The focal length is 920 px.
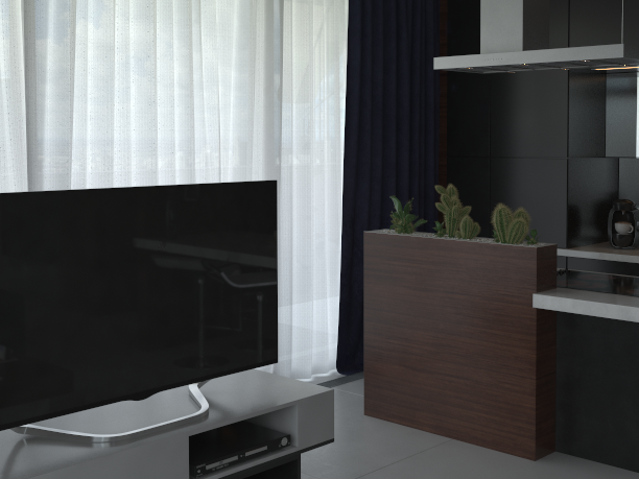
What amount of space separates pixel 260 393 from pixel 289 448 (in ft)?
0.74

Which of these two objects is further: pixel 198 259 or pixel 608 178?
pixel 608 178

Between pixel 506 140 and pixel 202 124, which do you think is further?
pixel 506 140

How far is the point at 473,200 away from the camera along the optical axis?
6.12 meters

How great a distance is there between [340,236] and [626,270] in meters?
1.72

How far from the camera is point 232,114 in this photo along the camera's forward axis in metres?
5.09

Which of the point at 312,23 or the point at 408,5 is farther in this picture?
the point at 408,5

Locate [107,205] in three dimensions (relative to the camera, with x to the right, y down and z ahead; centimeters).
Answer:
(-68, -11, 300)

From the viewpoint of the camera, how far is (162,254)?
10.4 ft

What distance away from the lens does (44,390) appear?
2897 mm

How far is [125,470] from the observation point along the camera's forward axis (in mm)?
2885

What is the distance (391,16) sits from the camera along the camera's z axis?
19.0 ft

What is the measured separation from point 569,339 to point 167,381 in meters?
1.91

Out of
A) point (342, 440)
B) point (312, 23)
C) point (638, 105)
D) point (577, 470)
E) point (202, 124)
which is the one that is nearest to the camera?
point (577, 470)

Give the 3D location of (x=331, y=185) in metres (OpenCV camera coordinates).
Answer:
(0.07, -0.33, 5.63)

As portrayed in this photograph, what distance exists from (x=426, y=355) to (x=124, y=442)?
6.47ft

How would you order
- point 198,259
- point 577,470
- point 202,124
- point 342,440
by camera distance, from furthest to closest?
1. point 202,124
2. point 342,440
3. point 577,470
4. point 198,259

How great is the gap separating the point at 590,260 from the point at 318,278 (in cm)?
165

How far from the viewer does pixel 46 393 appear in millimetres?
2903

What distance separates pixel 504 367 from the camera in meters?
4.24

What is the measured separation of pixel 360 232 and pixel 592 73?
1.79 metres

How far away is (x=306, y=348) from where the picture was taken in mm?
5560

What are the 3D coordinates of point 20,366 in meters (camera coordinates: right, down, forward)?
(-0.89, 0.38, 2.83)
